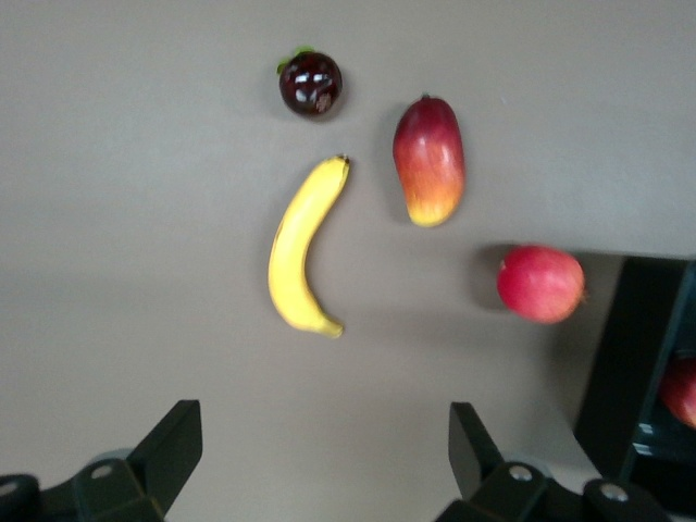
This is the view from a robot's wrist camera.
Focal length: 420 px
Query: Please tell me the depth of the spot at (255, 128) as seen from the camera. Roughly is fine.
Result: approx. 45 centimeters
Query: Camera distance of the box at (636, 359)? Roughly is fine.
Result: approx. 40 centimeters
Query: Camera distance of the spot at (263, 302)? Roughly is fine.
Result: approx. 48 centimeters
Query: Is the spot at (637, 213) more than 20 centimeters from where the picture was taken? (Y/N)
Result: Y
